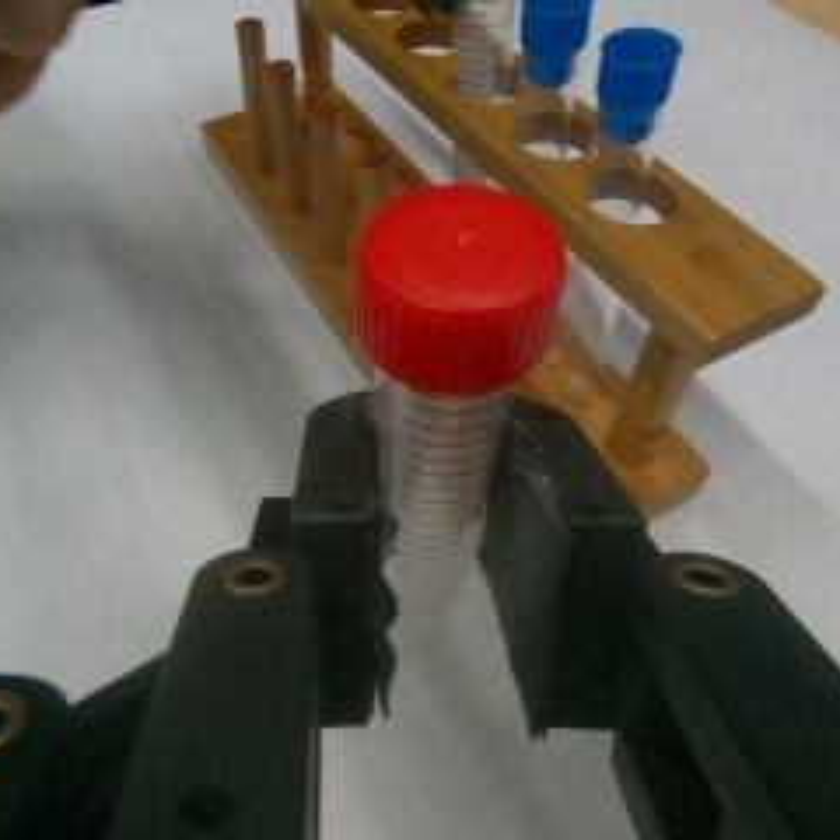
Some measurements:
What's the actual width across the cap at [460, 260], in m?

0.017 m.

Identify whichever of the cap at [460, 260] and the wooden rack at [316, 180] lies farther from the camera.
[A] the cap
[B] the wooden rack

B

